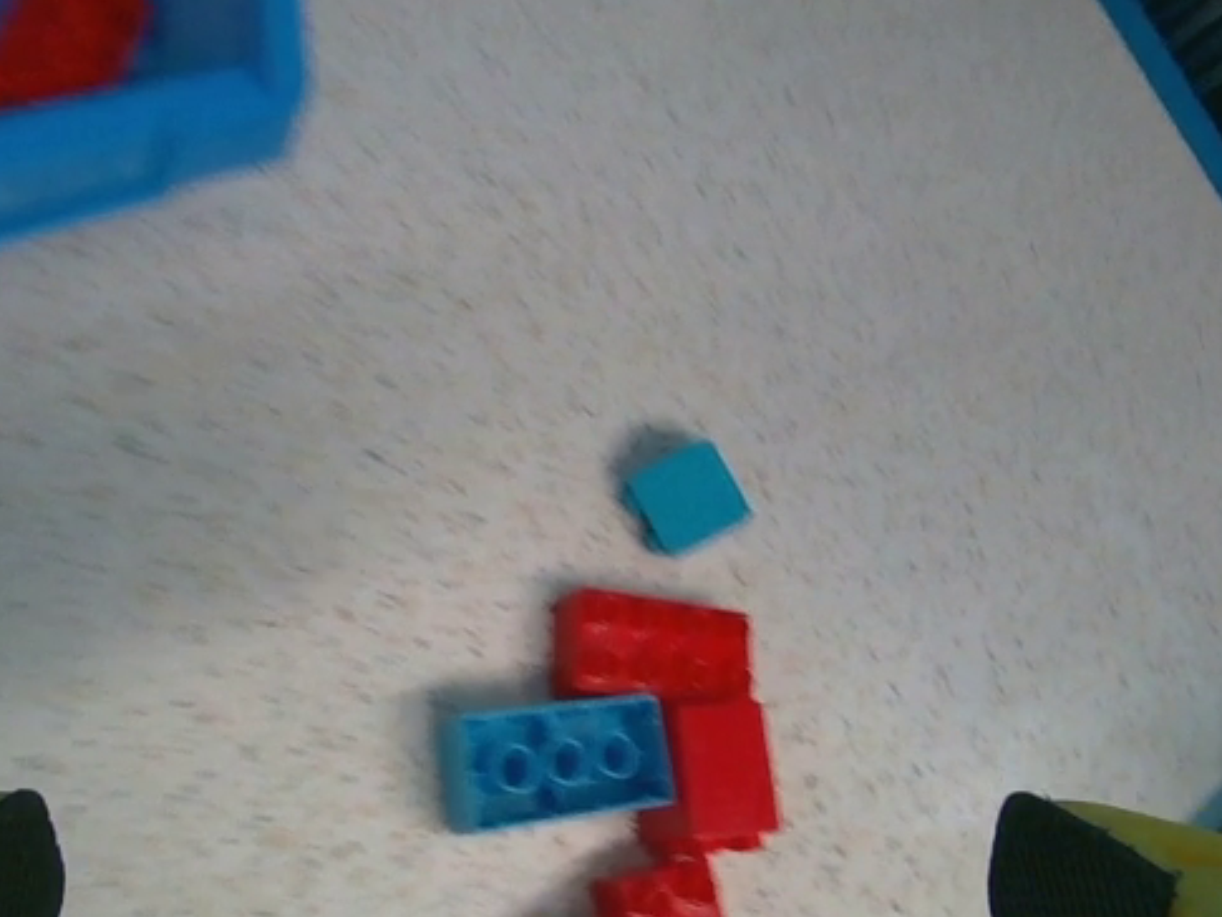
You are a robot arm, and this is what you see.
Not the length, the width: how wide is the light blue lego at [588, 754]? 3 centimeters.
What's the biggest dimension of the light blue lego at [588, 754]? 7 centimeters.
